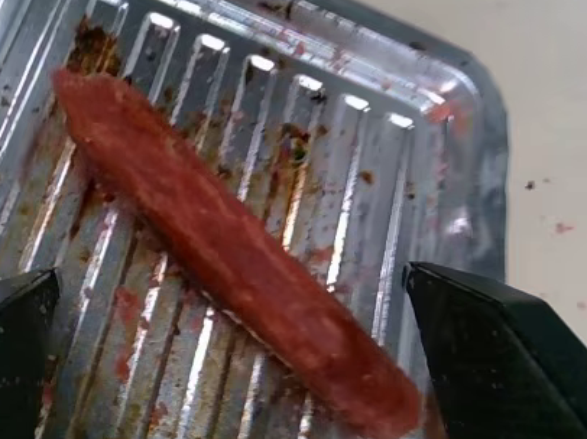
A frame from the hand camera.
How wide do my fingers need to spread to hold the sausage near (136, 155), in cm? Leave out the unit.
1.8

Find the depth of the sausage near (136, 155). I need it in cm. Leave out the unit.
11.2

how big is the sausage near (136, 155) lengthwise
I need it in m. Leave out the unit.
0.102

